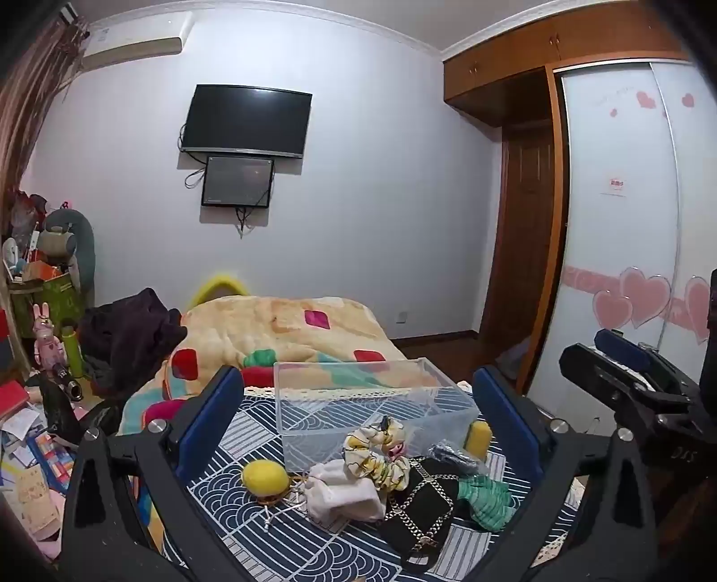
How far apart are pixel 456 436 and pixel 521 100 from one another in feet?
7.24

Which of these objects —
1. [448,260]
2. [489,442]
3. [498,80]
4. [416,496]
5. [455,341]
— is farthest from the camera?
[455,341]

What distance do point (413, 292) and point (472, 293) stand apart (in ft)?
2.24

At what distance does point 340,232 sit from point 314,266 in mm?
273

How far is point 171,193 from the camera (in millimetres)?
1239

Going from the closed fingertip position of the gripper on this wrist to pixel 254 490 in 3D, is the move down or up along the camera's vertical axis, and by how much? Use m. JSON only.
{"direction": "down", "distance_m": 0.165}

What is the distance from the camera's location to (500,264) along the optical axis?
216.6 centimetres

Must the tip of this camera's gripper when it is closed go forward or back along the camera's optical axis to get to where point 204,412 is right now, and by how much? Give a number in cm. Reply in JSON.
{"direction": "back", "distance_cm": 5.2}

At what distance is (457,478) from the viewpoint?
9.07 inches

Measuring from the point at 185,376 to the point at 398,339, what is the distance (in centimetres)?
173.3

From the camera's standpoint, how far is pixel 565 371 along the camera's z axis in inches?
4.18

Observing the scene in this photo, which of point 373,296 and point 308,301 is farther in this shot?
point 373,296

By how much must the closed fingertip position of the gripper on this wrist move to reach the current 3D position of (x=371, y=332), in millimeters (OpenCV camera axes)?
(44, 115, 838)

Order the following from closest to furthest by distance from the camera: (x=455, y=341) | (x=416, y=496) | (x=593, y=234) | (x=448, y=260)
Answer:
(x=416, y=496)
(x=593, y=234)
(x=448, y=260)
(x=455, y=341)

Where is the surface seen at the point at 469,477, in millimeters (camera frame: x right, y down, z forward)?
(123, 209, 238)

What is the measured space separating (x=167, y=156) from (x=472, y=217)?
2.31 meters

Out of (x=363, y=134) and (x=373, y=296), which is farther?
(x=373, y=296)

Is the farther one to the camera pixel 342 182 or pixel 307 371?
pixel 342 182

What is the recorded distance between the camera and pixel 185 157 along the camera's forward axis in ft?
4.00

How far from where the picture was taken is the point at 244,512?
192 mm

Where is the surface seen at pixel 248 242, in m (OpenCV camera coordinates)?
(-0.654, -0.279, 1.511)

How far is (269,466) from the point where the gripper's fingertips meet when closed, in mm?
198

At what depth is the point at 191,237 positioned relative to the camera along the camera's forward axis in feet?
4.45

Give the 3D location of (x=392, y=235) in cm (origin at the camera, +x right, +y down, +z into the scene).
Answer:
(22.9, -37.9, 189.1)

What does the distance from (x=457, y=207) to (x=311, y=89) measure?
1426 mm

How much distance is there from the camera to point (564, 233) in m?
1.08

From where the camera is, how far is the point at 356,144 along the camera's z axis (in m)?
1.62
